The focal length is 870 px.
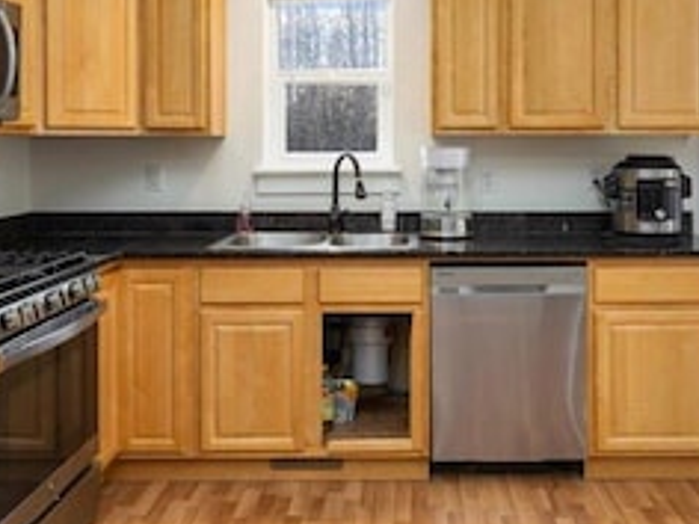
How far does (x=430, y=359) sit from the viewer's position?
3.46 meters

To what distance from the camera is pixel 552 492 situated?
11.1ft

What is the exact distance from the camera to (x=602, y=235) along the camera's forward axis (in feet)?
12.7

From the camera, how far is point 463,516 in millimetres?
3203

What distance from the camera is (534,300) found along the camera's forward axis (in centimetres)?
339

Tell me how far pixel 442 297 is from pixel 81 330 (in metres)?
1.32

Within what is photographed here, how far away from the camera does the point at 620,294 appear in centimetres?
339

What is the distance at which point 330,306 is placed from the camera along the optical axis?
3.45 meters

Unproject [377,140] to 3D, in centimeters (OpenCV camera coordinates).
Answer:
(14, -58, 406)

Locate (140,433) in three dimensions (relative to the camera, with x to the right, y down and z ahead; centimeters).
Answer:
(-79, 64, 354)

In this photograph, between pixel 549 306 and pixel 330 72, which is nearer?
pixel 549 306

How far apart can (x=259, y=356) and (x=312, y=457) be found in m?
0.45

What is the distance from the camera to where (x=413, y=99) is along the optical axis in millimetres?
3977

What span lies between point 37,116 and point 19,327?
116cm

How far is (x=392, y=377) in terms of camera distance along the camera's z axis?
3.89 metres

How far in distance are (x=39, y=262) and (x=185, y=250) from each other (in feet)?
2.20

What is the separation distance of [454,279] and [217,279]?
36.2 inches

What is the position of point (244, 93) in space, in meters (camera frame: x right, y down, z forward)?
(-0.48, -0.80, 4.04)

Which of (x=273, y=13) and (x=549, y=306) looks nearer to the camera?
(x=549, y=306)

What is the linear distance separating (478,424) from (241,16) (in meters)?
2.11

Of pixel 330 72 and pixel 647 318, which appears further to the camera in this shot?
pixel 330 72
